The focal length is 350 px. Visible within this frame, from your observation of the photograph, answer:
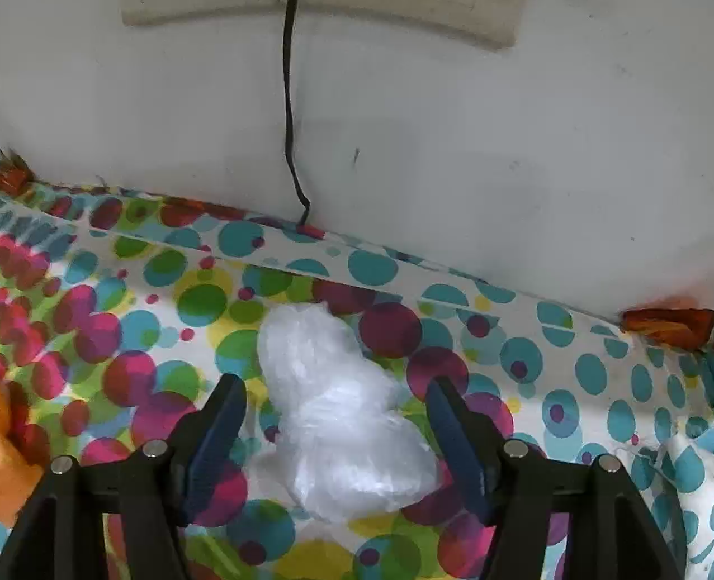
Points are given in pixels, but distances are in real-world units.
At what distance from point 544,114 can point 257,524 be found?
224 mm

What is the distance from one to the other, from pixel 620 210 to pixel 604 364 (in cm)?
10.1

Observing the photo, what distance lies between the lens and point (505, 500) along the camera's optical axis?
0.063m

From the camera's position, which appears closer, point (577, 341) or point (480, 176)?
point (480, 176)

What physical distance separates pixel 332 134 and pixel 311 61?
42 mm

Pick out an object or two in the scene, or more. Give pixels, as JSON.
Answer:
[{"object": "crumpled clear plastic bag", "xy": [341, 415]}]

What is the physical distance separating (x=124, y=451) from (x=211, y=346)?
71 mm

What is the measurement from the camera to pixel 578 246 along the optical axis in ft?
0.580

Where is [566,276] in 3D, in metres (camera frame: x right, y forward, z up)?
(0.139, 0.197, 0.008)

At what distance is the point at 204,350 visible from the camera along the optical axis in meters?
0.158

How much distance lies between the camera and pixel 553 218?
16.9 centimetres

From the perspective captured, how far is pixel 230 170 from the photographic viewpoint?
195 mm

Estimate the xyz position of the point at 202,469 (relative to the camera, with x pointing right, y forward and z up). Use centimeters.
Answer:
(-3.8, 7.2, -4.5)

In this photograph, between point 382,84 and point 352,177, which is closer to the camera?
point 382,84

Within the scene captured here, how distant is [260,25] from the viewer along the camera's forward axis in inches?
4.88

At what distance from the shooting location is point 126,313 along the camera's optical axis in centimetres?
16.2

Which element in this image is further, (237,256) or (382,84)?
(237,256)

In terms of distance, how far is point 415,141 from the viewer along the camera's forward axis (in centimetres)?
16.0
